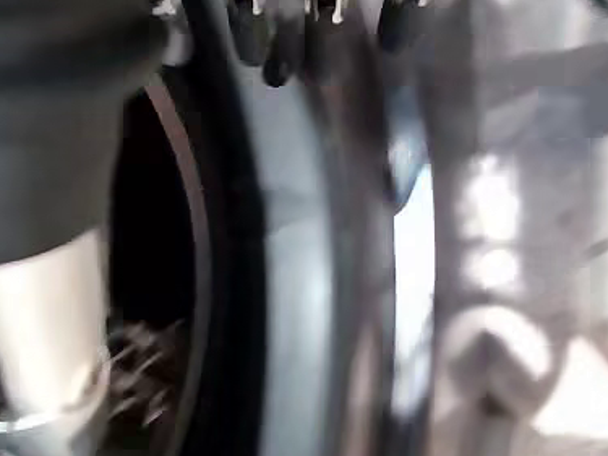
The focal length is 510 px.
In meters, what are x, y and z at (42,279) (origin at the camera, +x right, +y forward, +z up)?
(-0.042, 0.079, -0.008)

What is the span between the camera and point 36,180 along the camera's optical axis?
69mm

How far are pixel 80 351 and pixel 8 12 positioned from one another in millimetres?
62

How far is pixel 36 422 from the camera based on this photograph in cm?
9.4

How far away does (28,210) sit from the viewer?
2.82 inches

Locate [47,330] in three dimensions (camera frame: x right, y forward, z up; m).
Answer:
(-0.043, 0.085, -0.017)

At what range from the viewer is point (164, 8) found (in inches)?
7.68

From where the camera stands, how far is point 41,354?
87mm

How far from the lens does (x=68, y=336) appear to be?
89mm

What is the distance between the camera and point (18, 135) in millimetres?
63

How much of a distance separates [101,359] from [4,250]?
3.5 centimetres

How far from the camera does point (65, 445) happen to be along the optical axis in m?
0.100

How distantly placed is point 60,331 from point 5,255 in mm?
19

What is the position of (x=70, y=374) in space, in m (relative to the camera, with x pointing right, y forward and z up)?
(-0.043, 0.093, -0.027)

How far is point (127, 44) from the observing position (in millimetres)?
65
